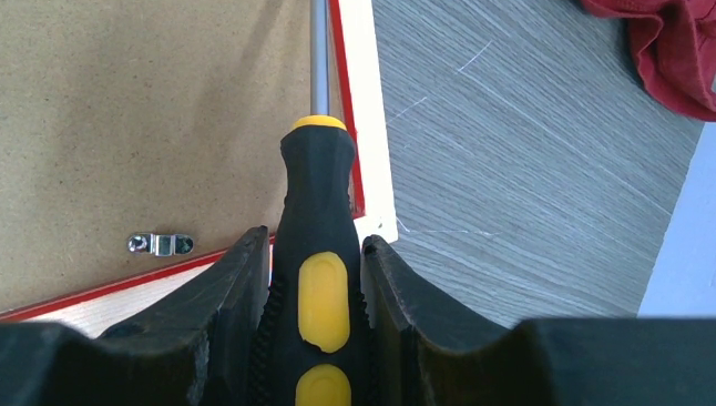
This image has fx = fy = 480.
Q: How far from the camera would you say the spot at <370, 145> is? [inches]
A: I'd say 8.7 inches.
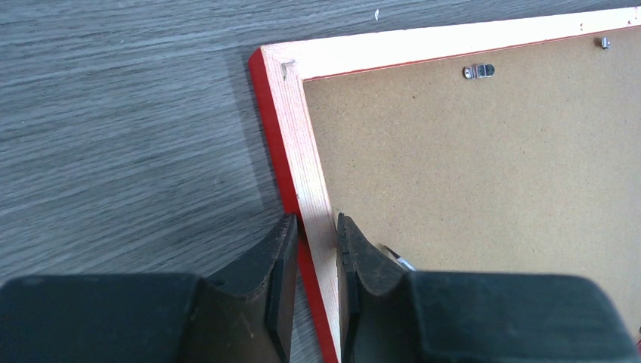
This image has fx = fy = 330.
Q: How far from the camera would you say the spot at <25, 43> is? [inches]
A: I'd say 4.3 inches.
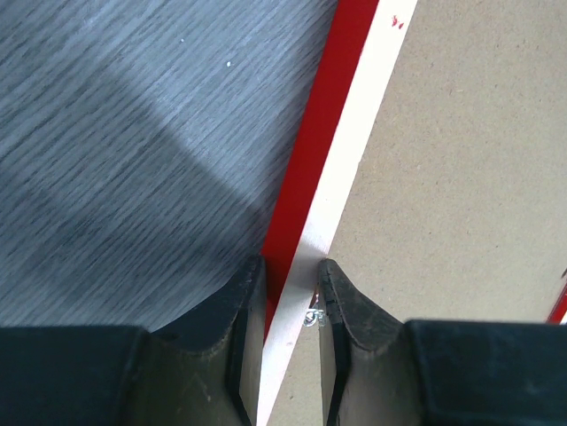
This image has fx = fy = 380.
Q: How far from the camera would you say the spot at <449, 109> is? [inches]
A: I'd say 6.6 inches.
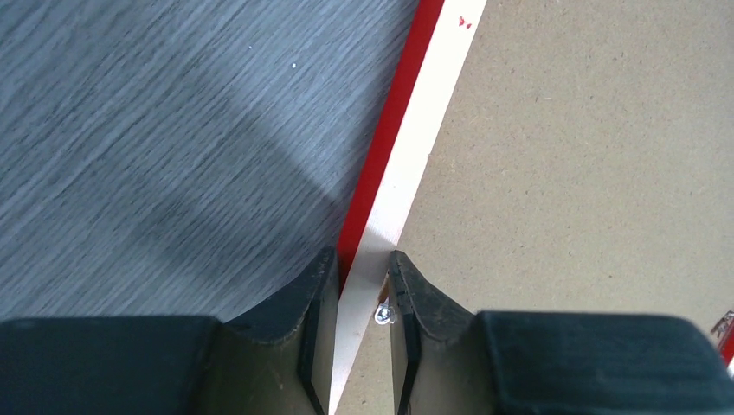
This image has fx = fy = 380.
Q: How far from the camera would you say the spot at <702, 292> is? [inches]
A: I'd say 10.2 inches.
